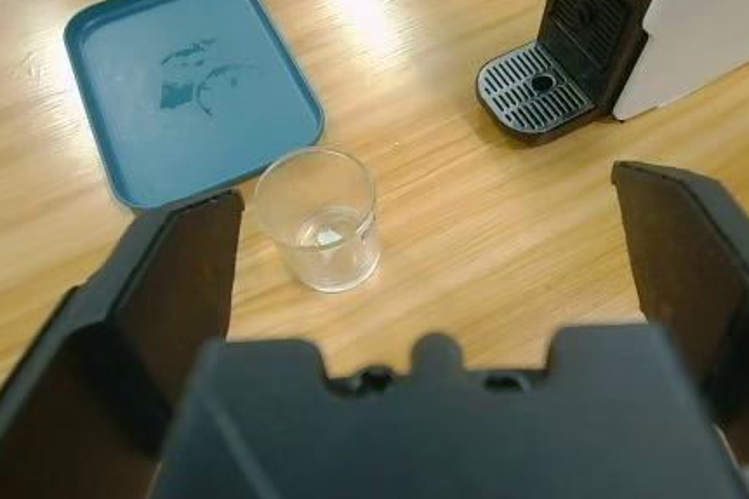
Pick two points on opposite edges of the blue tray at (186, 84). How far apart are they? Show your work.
Physical size ≈ 17.3 cm
Edge pixels: (88, 120), (287, 51)
Size in pixels = √((287 - 88)² + (120 - 51)²) = 211 px
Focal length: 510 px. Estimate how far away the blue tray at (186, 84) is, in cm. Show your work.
Distance from the camera = focal length · physical size / size in pixels = 510 · 17.3 / 211 = 41.8 cm
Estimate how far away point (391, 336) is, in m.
0.356
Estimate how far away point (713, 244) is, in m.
0.084
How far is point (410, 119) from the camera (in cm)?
43.7
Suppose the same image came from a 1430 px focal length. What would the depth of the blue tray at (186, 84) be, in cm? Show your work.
Distance from the camera = focal length · physical size / size in pixels = 1430 · 17.3 / 211 = 117.2 cm
